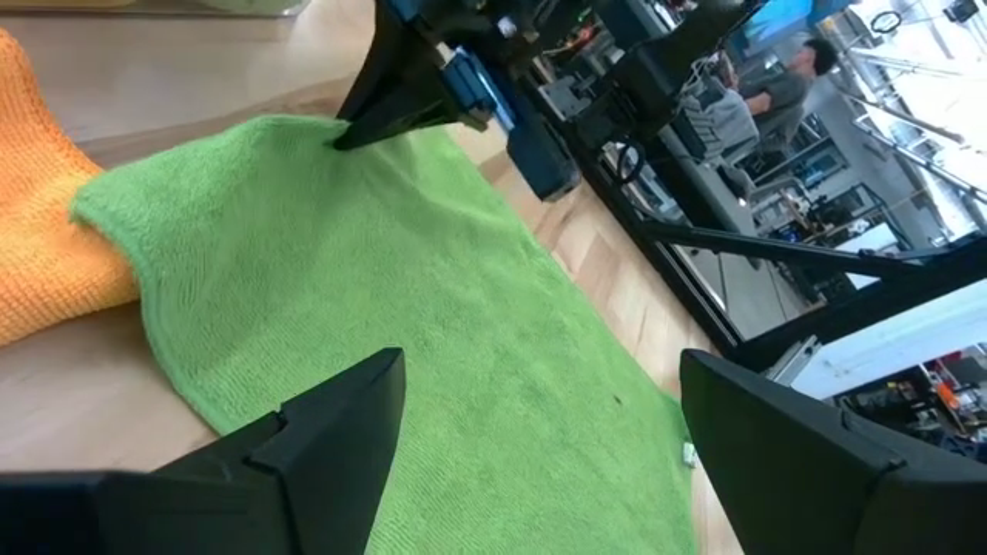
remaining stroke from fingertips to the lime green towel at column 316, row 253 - 13.6 cm
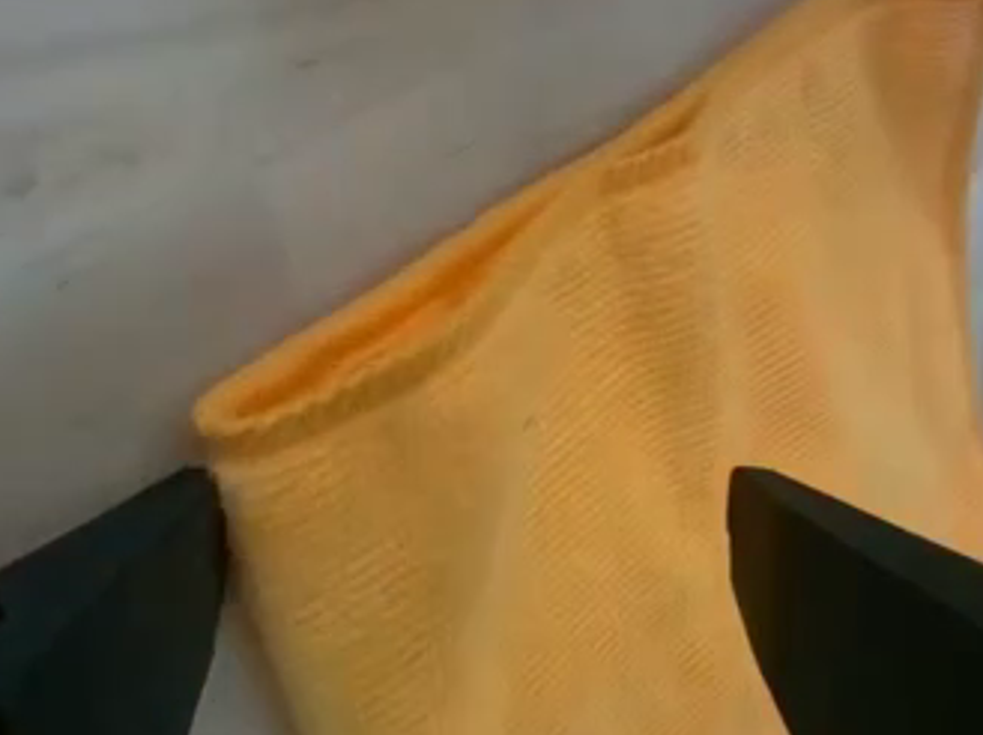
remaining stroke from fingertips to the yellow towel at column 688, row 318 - 3.7 cm
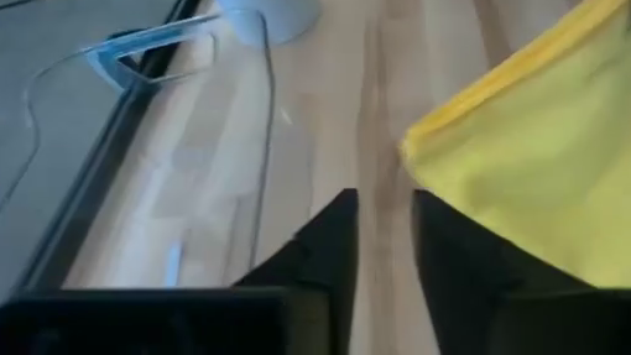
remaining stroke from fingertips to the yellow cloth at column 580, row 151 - 12.4 cm
